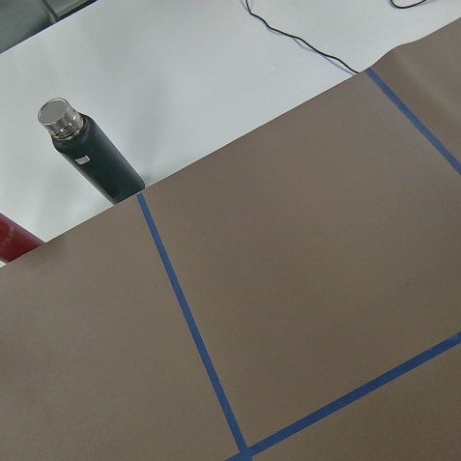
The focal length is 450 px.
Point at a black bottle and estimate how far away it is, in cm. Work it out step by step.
Location: (78, 139)
Edges: (72, 164), (106, 136)
Apparent span = sqrt((106 - 72)**2 + (164 - 136)**2) = 44 px
Actual span ~ 6.6 cm
Distance from the camera = focal length * actual span / apparent span = 450 * 6.6 / 44 = 67.5 cm
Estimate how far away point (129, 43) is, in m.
1.01
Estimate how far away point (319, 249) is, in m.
0.58
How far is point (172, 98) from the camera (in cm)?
90.3
